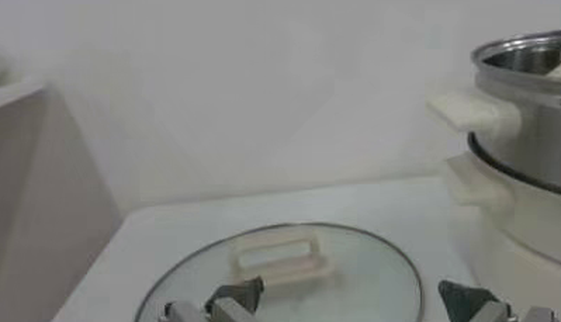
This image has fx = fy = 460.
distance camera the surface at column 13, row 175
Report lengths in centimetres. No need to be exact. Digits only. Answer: 71
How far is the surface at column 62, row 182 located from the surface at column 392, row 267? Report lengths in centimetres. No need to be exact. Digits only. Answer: 50
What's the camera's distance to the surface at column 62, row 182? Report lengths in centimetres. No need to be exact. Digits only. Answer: 71
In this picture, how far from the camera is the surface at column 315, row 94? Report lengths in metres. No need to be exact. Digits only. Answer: 0.65
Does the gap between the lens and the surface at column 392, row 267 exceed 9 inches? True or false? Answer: True.
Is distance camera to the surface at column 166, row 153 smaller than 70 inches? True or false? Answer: True.
